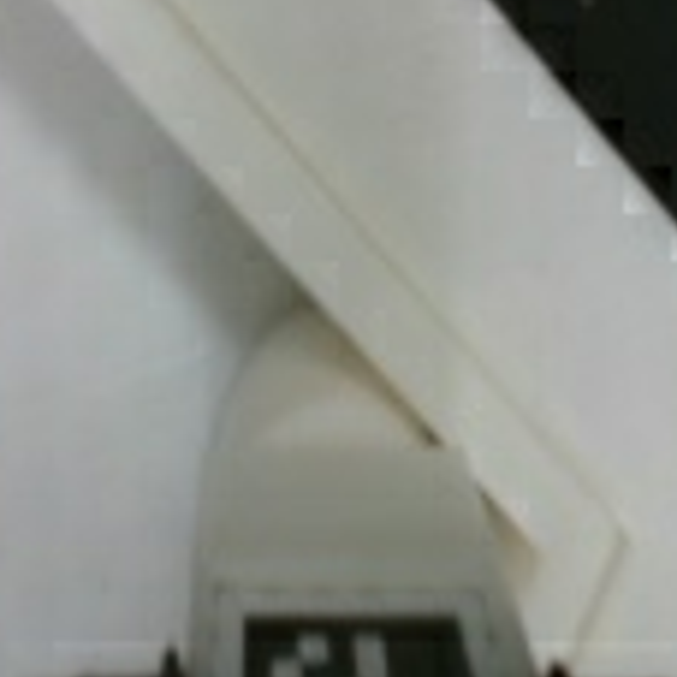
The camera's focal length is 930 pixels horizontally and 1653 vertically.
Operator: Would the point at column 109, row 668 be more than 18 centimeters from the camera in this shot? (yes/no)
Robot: No
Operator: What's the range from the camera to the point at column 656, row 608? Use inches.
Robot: 4.7 inches
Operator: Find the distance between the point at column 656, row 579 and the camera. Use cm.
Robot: 11.9 centimeters
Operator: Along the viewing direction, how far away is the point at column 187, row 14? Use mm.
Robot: 105 millimeters
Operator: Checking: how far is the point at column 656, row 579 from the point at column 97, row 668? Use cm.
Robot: 8.1 centimeters
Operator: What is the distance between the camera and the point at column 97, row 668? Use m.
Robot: 0.144 meters
